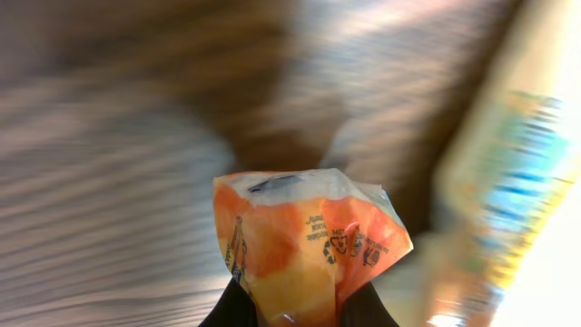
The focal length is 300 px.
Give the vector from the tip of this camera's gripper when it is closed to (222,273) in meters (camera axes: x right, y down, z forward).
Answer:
(-0.030, 0.016, 0.039)

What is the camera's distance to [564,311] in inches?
6.73

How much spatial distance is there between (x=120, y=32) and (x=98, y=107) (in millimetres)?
23

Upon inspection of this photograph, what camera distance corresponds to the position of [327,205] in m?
0.070

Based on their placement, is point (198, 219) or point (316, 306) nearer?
point (316, 306)

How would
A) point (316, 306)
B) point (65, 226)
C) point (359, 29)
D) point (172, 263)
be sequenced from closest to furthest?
1. point (316, 306)
2. point (359, 29)
3. point (65, 226)
4. point (172, 263)

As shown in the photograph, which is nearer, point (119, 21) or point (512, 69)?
point (119, 21)

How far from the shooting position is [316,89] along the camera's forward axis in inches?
3.56

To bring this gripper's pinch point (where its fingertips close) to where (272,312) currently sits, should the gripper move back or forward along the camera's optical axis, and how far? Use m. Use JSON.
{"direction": "back", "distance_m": 0.030}

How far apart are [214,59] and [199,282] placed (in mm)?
102

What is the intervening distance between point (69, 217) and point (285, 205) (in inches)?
3.36

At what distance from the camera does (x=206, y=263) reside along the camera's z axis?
0.128 m

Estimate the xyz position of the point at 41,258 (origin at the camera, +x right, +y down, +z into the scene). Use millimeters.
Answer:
(-96, 36, 112)

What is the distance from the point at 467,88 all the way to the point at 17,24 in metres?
0.128

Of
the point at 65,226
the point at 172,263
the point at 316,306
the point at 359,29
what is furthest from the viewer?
the point at 172,263

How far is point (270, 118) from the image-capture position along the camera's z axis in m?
0.093

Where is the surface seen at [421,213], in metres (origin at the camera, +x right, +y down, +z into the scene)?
(0.058, 0.022, 0.132)

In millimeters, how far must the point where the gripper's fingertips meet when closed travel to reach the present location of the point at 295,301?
33

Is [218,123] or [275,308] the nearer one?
[275,308]

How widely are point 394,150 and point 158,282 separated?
0.115 meters

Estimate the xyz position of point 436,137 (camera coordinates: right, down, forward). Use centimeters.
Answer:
(5.3, -1.0, 10.8)

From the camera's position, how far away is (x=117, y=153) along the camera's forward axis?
9.2 cm

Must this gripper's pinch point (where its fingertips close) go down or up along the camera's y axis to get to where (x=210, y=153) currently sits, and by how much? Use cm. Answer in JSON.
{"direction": "up", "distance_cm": 3.7}

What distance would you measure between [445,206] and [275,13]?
4.19 inches

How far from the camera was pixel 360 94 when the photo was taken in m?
0.094

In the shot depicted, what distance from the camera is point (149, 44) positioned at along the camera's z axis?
2.99 inches

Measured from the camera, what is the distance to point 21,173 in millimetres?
91
